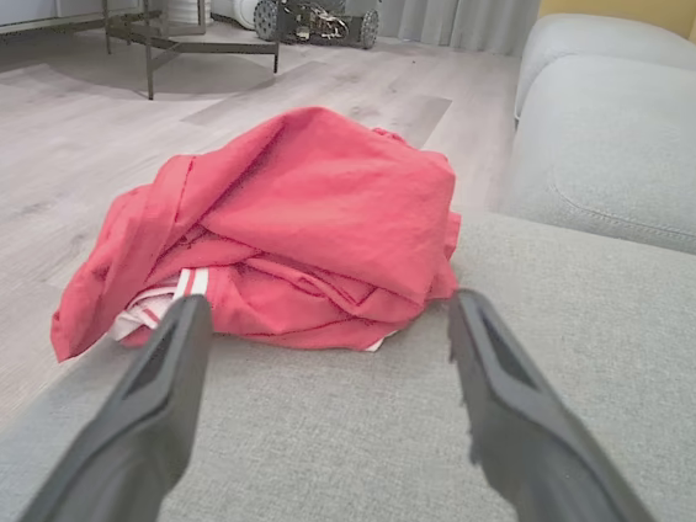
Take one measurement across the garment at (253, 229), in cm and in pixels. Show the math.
Physical size ~ 12.2 cm
Opposite edges: (250, 130), (257, 342)
Size in the image = sqrt((257 - 250)**2 + (342 - 130)**2) = 212 px
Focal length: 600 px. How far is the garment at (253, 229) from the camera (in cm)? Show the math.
Distance = focal length * physical size / size in the image = 600 * 12.2 / 212 = 34.5 cm
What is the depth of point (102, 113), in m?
1.853
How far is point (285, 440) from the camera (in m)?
0.276
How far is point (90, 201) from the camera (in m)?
1.309
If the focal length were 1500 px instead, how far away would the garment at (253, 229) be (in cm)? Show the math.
Distance = focal length * physical size / size in the image = 1500 * 12.2 / 212 = 86.3 cm
